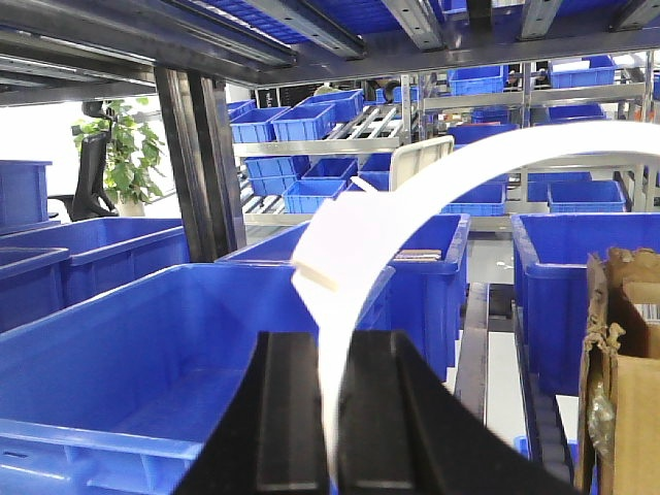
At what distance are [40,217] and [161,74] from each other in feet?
2.492

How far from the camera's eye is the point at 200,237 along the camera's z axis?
3.070 ft

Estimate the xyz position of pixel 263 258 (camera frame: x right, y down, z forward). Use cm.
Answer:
(-10.8, 4.1, 86.1)

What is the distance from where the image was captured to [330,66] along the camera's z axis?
92.9 cm

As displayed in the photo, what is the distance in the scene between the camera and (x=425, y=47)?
0.859 metres

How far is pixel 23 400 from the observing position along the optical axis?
0.469 metres

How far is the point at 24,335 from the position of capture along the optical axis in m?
0.468

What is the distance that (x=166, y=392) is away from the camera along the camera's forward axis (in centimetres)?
67.4

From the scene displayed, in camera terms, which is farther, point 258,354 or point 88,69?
point 88,69

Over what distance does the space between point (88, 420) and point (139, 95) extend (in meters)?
0.640

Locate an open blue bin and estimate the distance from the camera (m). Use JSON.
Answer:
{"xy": [156, 321], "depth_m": 0.665}

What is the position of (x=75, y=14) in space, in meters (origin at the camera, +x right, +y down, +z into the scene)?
(-0.279, -0.244, 0.571)

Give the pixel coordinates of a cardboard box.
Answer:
[619, 352]

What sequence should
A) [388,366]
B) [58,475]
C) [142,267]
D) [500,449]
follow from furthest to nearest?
[142,267] → [58,475] → [388,366] → [500,449]

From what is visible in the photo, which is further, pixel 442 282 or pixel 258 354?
pixel 442 282

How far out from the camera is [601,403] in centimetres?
33.3

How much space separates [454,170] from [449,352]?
0.672 m

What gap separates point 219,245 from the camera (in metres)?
0.946

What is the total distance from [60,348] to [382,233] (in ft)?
1.643
